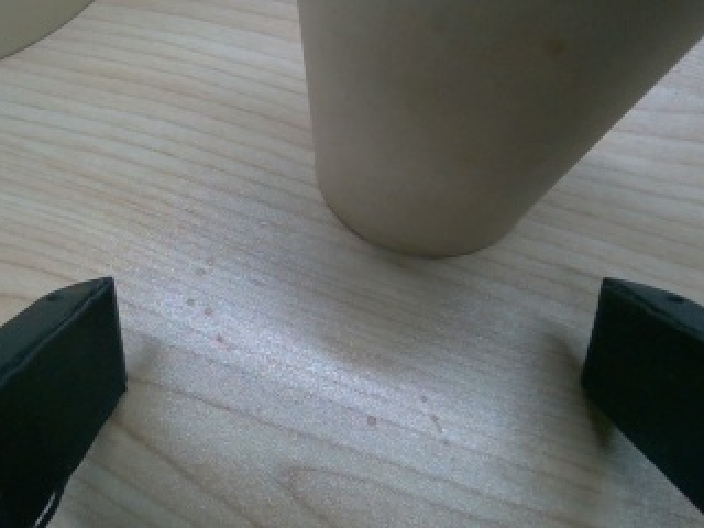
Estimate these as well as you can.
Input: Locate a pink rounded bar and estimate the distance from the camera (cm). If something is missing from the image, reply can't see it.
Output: can't see it
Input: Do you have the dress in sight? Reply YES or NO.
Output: NO
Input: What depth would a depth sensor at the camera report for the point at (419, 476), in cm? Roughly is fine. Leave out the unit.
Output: 9
